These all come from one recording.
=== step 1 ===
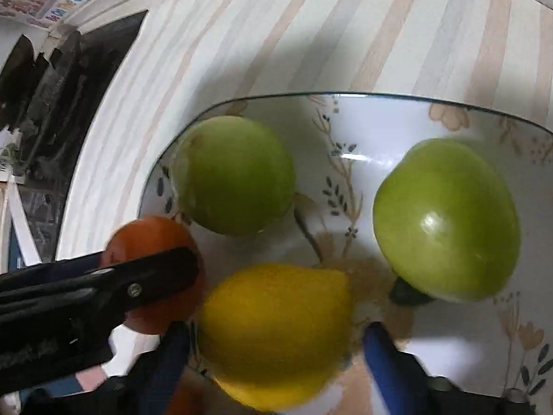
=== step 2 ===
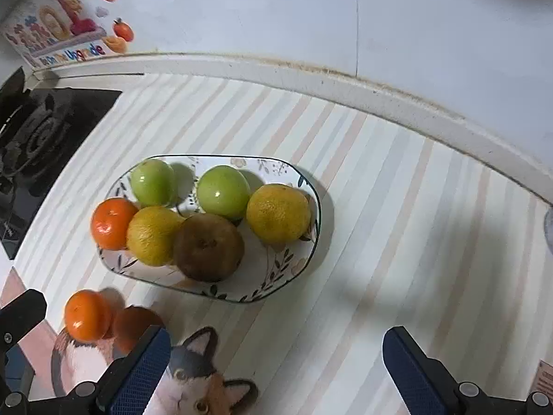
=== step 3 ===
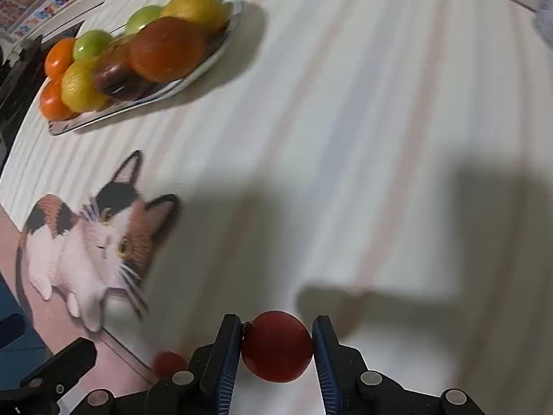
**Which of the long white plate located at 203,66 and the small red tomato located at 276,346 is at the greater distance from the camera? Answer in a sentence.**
The long white plate is further.

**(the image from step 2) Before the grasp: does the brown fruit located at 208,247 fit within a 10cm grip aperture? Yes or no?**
Yes.

